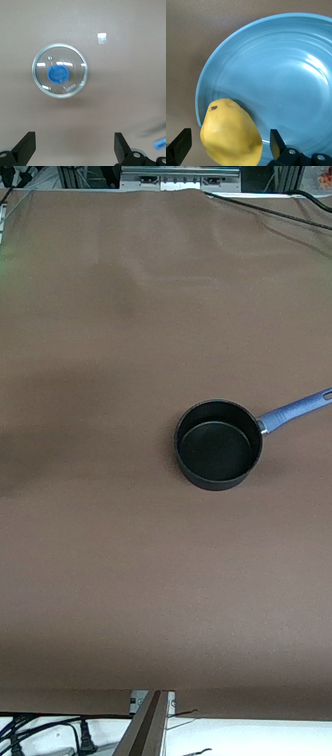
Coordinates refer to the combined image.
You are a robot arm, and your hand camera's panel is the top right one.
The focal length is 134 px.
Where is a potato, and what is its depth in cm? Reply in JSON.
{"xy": [231, 136], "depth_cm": 12.2}
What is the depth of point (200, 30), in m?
0.154
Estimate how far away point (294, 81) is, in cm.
15.6
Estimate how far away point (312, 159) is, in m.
0.097
